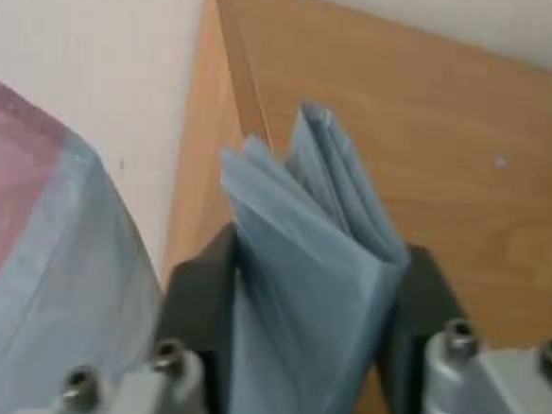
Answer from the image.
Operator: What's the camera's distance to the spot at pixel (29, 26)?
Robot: Approximately 0.360 meters
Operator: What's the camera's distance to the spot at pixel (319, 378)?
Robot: Approximately 0.105 meters
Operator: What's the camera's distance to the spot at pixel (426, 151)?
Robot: Approximately 0.269 meters
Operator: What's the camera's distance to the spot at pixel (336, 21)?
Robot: Approximately 0.374 meters
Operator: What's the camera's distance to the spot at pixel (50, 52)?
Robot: Approximately 0.373 meters
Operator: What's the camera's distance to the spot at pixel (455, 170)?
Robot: Approximately 0.264 meters
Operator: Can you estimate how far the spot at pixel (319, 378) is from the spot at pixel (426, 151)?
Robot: Approximately 0.189 meters
